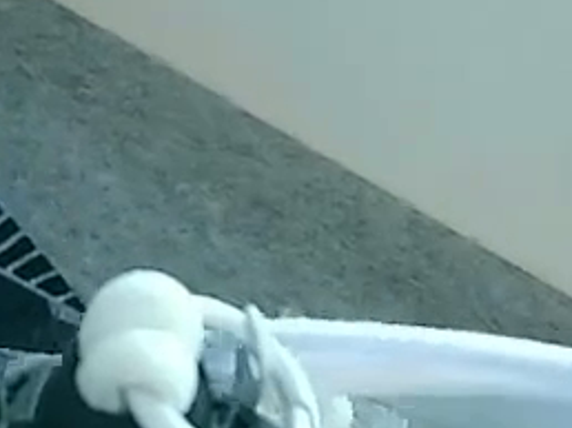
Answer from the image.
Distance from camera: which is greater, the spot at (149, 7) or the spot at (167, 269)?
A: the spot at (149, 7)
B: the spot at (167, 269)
A
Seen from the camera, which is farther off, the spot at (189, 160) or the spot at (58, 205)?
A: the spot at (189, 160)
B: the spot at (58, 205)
A
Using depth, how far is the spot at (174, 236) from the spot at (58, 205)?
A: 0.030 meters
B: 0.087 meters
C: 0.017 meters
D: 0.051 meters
D
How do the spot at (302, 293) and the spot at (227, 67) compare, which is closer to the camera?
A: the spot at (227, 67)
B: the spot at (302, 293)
B
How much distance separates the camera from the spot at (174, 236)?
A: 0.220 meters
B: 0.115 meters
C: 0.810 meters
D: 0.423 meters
D
